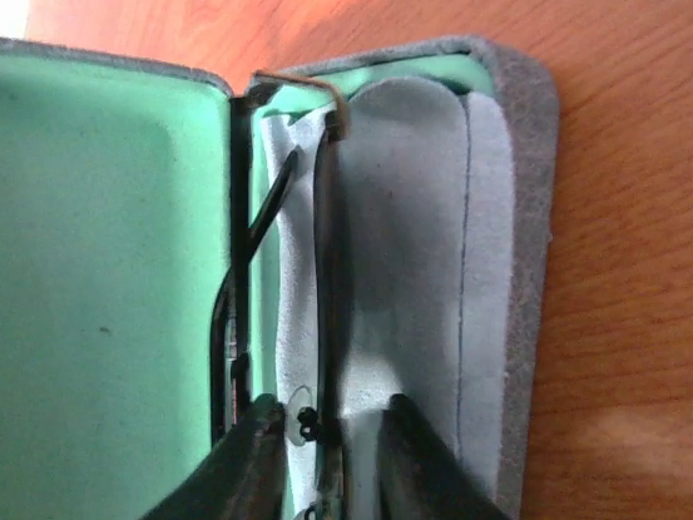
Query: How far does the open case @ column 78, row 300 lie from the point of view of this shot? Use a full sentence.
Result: The scene depth at the open case @ column 78, row 300 is 94 millimeters.
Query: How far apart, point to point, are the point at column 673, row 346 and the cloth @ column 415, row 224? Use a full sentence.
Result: The segment joining the point at column 673, row 346 and the cloth @ column 415, row 224 has a length of 38 millimeters.
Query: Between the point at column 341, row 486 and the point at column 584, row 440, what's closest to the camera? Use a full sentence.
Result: Between the point at column 341, row 486 and the point at column 584, row 440, the lens is nearest to the point at column 584, row 440.
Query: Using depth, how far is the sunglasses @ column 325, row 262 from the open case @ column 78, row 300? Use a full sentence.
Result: The estimated distance from the open case @ column 78, row 300 to the sunglasses @ column 325, row 262 is 49 millimeters.
